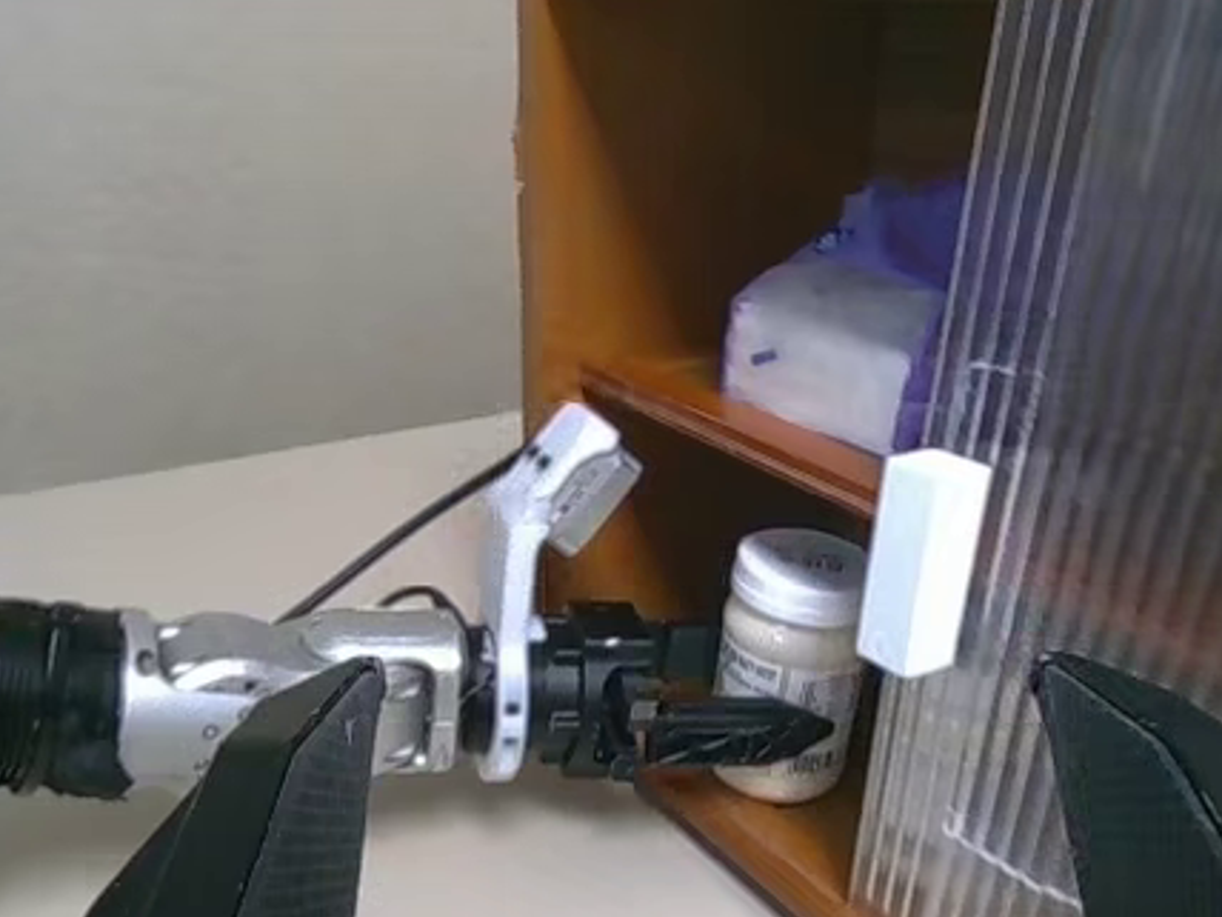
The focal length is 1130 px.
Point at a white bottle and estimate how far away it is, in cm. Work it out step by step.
Position in the image: (795, 581)
Endpoints: (721, 662), (861, 668)
Size in the image = √((861 − 721)² + (668 − 662)²) = 140 px
True size ≈ 4.8 cm
Distance from the camera = focal length × true size ÷ size in the image = 1130 × 4.8 ÷ 140 = 38.7 cm
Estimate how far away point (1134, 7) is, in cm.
21.9
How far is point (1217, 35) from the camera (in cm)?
21.0
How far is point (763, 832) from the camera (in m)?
0.39
